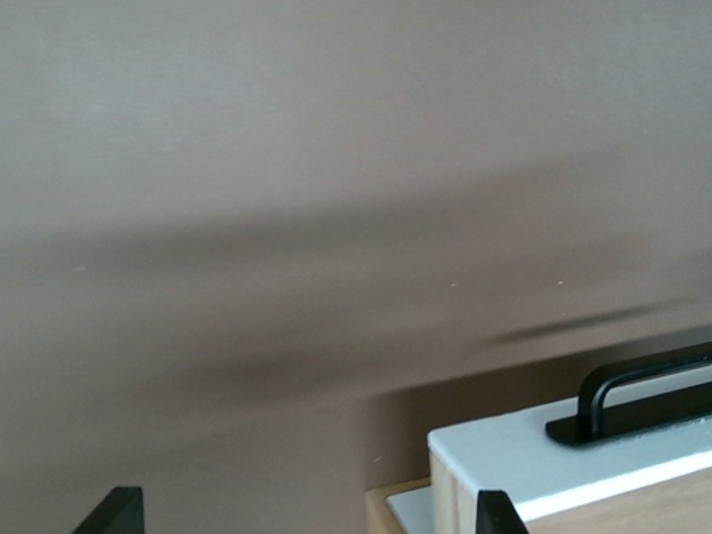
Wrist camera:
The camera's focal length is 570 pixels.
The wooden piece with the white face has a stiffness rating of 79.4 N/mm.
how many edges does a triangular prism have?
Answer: A triangular prism has nine edges.
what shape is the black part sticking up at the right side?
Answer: It's a bar with a rounded bend that turns down to a flat base, like half of a squared-off arch.
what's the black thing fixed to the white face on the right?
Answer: a handle
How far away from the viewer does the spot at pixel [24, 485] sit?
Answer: Approx. 37.2cm
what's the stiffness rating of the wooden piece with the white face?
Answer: It's rated at 79.4 N/mm.
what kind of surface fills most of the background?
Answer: It's a plain, smooth brownish-grey surface with soft shadows across it.
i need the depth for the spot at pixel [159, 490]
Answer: Approx. 40.0cm
